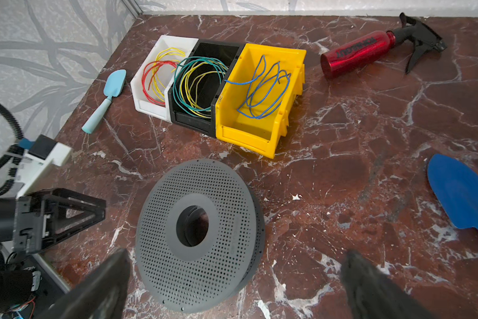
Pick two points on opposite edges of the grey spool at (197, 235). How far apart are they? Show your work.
True size: about 19.8 cm
Edge pixels: (141, 278), (252, 194)
Size in pixels = sqrt((252 - 141)^2 + (278 - 194)^2) = 139 px
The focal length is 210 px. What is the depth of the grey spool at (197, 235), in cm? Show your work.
Distance = focal length * true size / size in pixels = 210 * 19.8 / 139 = 29.9 cm
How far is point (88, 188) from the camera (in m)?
0.51
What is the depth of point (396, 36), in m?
0.37
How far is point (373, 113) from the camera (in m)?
0.37
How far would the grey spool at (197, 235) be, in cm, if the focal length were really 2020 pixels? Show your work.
Distance = focal length * true size / size in pixels = 2020 * 19.8 / 139 = 287.7 cm
